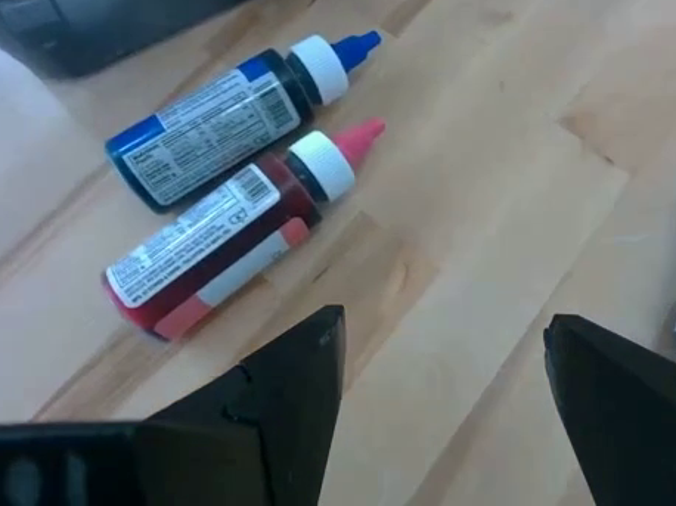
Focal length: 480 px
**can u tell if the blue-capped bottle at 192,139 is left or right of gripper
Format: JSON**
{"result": "left"}

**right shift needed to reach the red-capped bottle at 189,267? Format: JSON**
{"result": false}

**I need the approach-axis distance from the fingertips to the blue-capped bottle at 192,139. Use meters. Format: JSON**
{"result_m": 0.084}

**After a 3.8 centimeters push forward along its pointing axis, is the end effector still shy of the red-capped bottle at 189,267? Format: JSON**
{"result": true}

